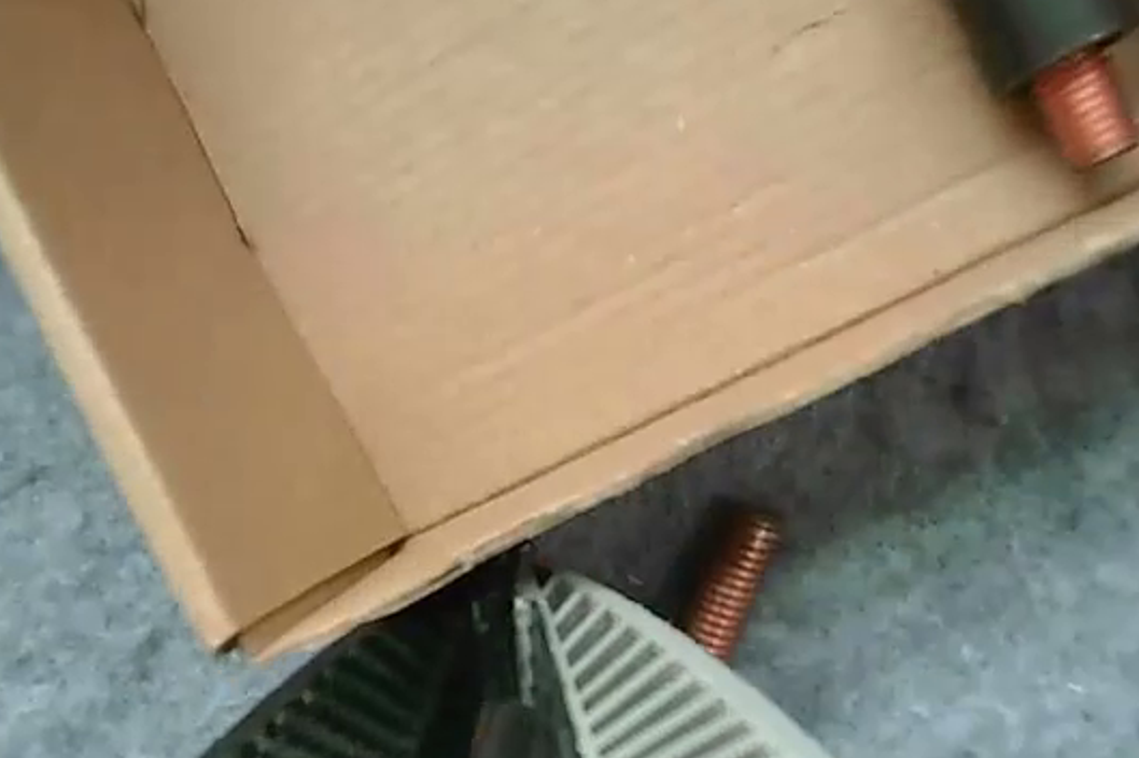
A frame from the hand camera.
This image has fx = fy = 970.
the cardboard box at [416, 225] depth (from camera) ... 0.15 m.
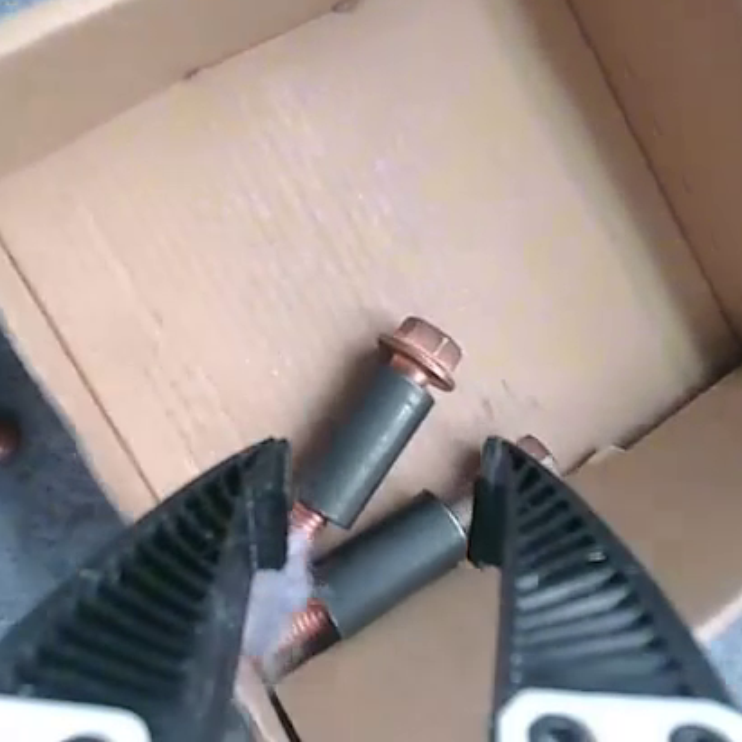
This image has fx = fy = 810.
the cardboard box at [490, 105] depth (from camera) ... 0.21 m.
